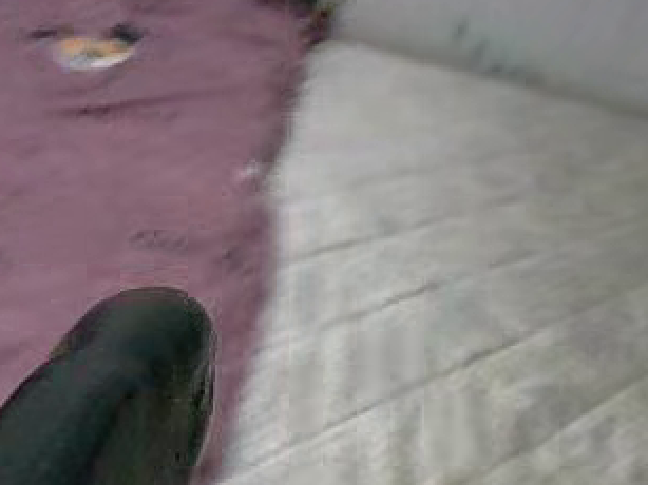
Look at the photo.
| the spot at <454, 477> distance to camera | 23.7 in. |
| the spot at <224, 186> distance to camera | 33.1 in. |
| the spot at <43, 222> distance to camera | 29.5 in. |
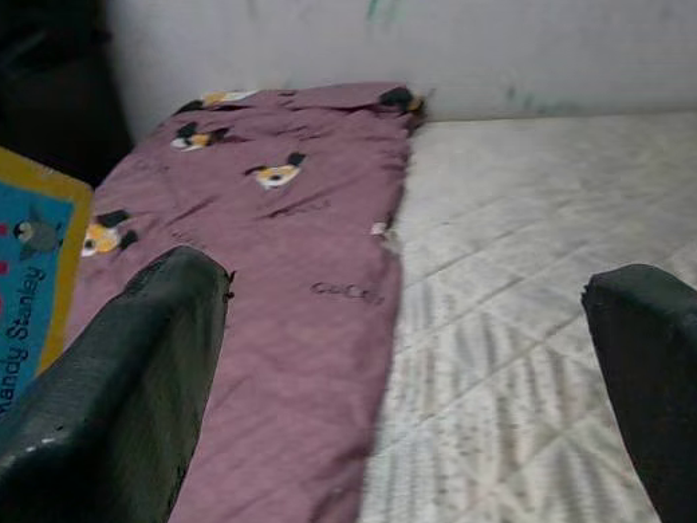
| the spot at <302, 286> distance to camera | 28.5 in. |
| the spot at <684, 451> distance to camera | 2.9 in. |
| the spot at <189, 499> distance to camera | 18.6 in. |
